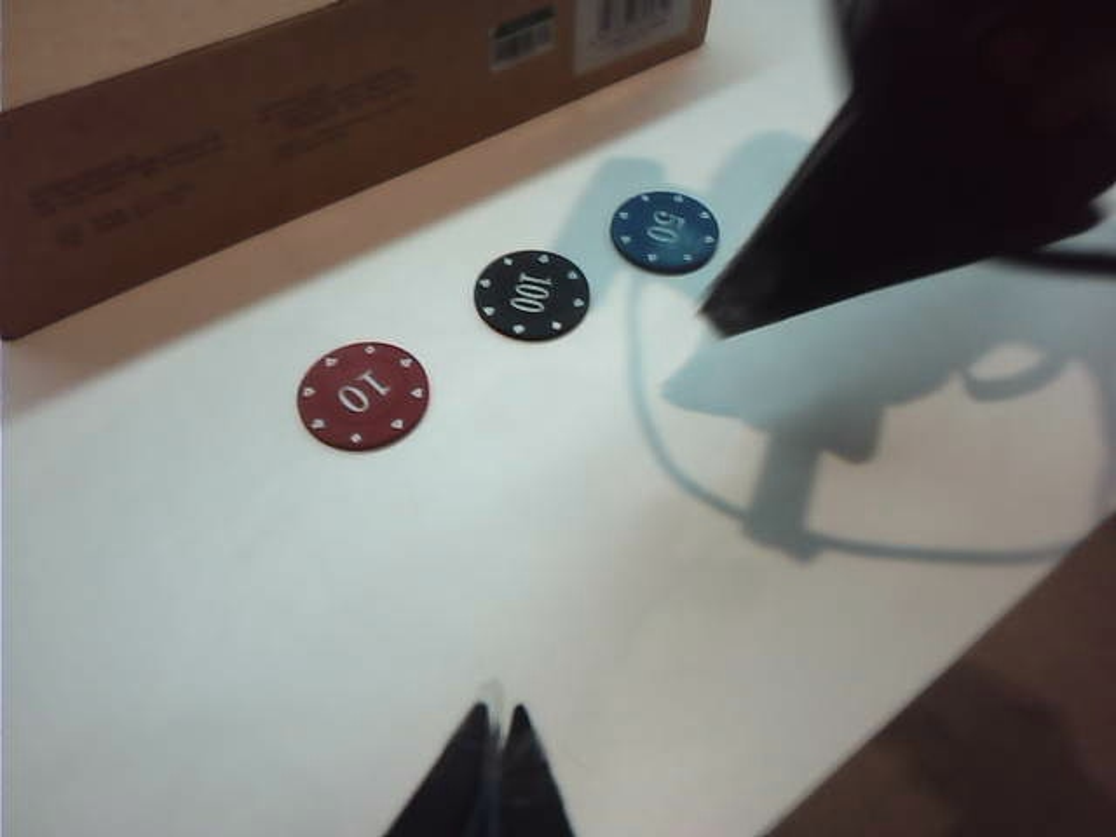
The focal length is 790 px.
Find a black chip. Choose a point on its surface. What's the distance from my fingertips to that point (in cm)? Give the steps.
Where the fingertips would meet: at (495, 737), depth ≈ 9.5 cm
Black chip: at (532, 293), depth ≈ 26.3 cm
Forward = object depth − fingertip depth = 26.3 − 9.5 = 16.8 cm
Right of the fingertips ≈ -0.4 cm
Down from the fingertips ≈ -8.0 cm
Distance = √(forward² + right² + down²) = √(16.8² + (-0.4)² + (-8.0)²) = 18.6 cm
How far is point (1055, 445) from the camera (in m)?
0.238
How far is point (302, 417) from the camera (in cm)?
23.2
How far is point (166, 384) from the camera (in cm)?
23.8
